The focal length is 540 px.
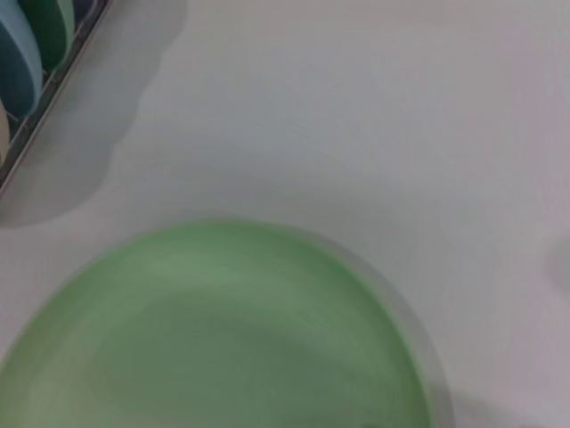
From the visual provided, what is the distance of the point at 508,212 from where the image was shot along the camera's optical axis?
0.258 m

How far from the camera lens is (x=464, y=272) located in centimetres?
25.1

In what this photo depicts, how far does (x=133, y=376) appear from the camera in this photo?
263 millimetres

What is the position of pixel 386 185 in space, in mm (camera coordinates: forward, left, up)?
(279, -49, 15)

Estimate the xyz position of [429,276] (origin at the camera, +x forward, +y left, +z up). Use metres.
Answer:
(0.254, -0.065, -0.029)

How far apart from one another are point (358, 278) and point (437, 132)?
0.298 ft

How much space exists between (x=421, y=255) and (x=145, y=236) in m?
0.146

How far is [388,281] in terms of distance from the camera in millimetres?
257

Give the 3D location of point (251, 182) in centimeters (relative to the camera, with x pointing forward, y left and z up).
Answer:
(29.8, 2.2, 1.8)

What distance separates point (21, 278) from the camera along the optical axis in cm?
30.5

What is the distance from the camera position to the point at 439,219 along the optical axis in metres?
0.265

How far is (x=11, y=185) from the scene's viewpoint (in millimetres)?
337

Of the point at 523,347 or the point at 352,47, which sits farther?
the point at 352,47

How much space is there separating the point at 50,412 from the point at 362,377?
15.3cm

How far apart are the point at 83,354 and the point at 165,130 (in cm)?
13.6

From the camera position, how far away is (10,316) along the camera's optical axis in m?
0.296

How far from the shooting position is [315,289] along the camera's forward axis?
0.260 metres

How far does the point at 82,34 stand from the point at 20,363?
0.221m

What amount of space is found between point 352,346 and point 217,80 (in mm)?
184

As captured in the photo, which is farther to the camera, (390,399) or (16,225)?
(16,225)

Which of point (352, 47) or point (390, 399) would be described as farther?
point (352, 47)
